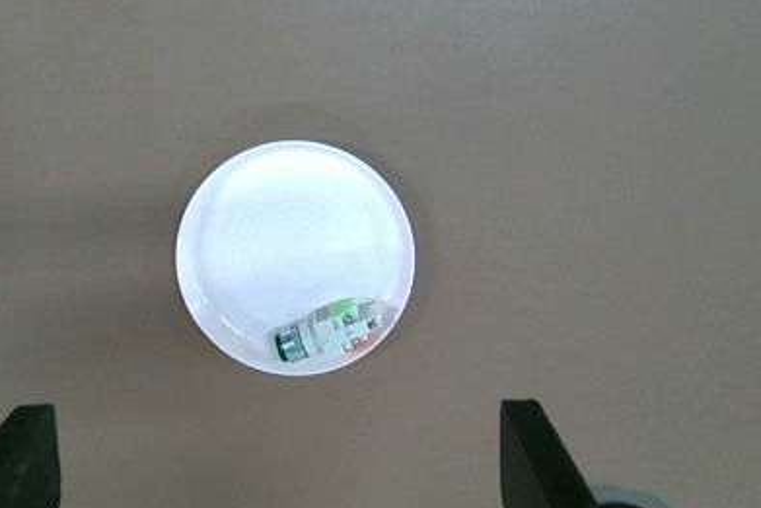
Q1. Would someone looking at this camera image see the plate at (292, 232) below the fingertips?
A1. no

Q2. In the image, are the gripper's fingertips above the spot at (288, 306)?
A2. no

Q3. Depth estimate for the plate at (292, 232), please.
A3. approx. 59.2 cm

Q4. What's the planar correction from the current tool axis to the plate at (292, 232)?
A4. 1.4 cm left, then 6.0 cm down

